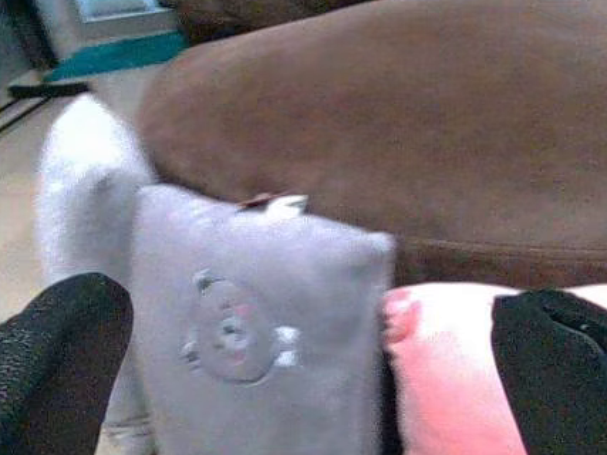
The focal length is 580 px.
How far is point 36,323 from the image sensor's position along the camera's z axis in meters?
0.073

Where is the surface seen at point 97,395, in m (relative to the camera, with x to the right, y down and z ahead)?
(-0.029, 0.024, 0.080)

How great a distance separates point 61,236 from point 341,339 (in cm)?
32.5

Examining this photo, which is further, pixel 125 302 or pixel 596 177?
pixel 596 177

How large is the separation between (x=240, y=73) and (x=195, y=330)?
29.3 cm

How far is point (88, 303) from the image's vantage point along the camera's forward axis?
8.2 centimetres

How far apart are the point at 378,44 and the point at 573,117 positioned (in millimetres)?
208

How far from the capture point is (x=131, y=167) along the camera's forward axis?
0.564 metres

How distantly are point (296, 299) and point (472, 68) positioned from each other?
0.856ft

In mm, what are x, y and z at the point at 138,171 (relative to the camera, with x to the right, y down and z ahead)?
(-161, -55, 568)

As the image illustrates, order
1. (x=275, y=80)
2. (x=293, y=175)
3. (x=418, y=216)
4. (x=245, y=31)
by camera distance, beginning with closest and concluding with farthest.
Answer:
(x=418, y=216), (x=293, y=175), (x=275, y=80), (x=245, y=31)

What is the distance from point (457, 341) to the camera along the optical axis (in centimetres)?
36.2

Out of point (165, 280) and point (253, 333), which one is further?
point (165, 280)

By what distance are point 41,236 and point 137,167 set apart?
0.128m

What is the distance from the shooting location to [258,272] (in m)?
0.391

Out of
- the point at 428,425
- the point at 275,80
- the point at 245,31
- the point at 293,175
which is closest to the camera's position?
the point at 428,425

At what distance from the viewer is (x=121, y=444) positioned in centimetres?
70.9

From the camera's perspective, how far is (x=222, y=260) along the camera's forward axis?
1.349 feet

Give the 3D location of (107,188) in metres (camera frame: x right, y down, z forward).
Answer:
(-0.180, -0.036, 0.530)

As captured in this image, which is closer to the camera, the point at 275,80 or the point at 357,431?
the point at 357,431

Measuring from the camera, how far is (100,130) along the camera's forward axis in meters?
0.618

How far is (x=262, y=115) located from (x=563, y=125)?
24.3cm

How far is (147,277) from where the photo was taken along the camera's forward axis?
467 mm
